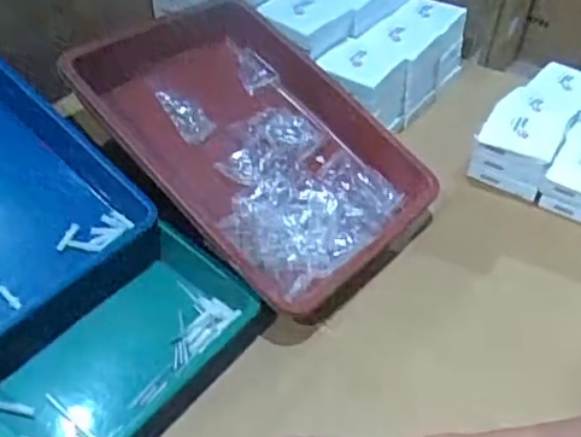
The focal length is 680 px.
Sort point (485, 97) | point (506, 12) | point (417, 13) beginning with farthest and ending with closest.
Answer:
point (506, 12), point (485, 97), point (417, 13)

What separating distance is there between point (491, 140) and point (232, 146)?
0.295 m

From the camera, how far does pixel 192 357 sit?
23.33 inches

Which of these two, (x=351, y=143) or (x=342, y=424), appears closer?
(x=342, y=424)

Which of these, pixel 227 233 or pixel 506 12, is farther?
pixel 506 12

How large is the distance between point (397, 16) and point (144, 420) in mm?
576

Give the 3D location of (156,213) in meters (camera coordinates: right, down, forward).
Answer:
(-0.124, -0.005, 0.631)

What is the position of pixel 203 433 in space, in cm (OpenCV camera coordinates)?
(-7.3, 17.9, 56.2)

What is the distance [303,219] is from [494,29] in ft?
5.403

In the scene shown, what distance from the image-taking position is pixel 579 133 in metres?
0.796

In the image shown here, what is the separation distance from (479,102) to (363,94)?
0.282 metres

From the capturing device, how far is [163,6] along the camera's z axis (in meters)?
0.884

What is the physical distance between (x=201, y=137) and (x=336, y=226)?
169 millimetres

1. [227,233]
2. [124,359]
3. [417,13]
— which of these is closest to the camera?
[124,359]

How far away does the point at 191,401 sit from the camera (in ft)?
1.901

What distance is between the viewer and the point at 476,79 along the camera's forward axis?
0.982 m

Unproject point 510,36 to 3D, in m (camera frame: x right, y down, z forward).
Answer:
(0.721, -0.594, 2.230)

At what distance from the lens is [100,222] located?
2.107 feet

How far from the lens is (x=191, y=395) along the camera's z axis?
581 millimetres

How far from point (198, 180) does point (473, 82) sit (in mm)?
489

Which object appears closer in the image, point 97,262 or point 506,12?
point 97,262

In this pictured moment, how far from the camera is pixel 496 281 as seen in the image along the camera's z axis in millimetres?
690

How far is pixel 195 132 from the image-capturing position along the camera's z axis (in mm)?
712
